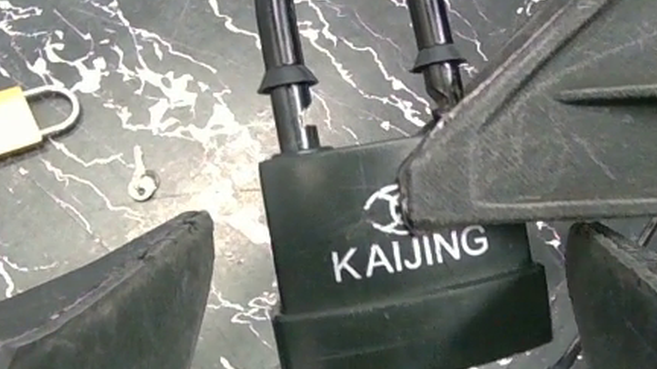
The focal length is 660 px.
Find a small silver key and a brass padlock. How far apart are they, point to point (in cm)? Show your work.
Small silver key: at (142, 186), depth ≈ 39.2 cm
Brass padlock: at (8, 132), depth ≈ 36.9 cm
Gap across the image ≈ 7.5 cm
Depth gap = 39.2 - 36.9 = 2.3 cm
Distance = sqrt(gap across the image^2 + depth gap^2) = sqrt(7.5^2 + 2.3^2) = 7.8 cm
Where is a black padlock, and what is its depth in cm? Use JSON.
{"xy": [411, 307], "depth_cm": 12.5}
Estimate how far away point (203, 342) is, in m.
0.38
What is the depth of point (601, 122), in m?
0.13
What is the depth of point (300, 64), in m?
0.14
